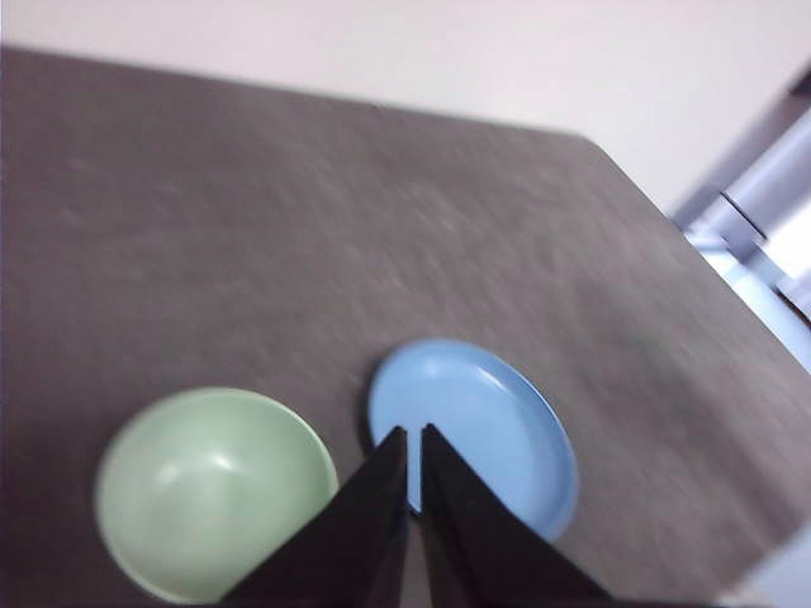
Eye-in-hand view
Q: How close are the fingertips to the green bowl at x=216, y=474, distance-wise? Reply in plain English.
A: That's about 318 mm.
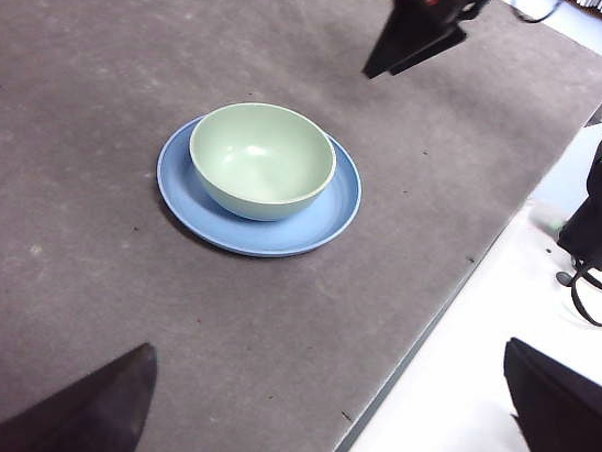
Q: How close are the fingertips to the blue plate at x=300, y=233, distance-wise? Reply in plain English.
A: That's about 359 mm.
